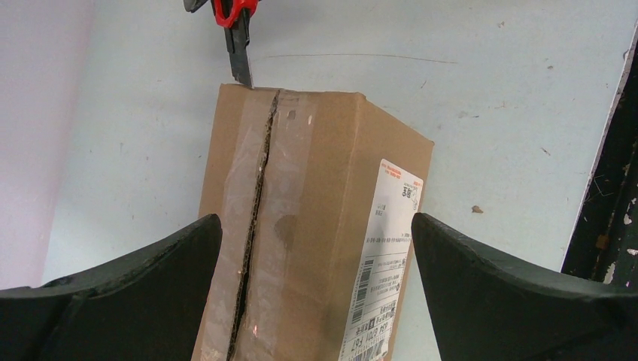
hand lined up w/ the white label @ [399, 186] to within 2 centimetres?
[A] No [B] Yes
A
What forward distance along the gripper's axis separates the fingertips from the white label @ [399, 186]?
[A] 2.0 centimetres [B] 1.2 centimetres [C] 3.6 centimetres
C
